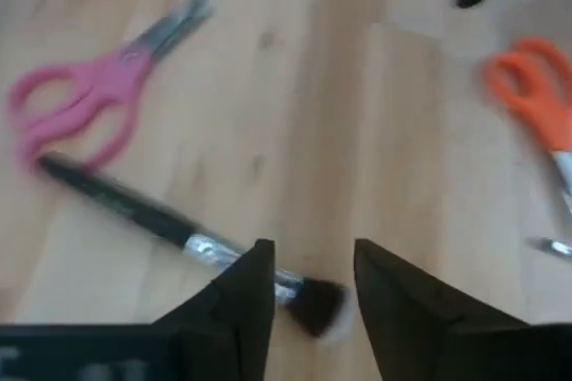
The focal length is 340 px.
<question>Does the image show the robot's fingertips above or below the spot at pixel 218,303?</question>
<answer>Above</answer>
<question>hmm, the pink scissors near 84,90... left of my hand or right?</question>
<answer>Left</answer>
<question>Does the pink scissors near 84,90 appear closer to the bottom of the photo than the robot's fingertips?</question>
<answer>No</answer>
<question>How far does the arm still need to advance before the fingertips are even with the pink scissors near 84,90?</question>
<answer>Roughly 7.8 centimeters</answer>
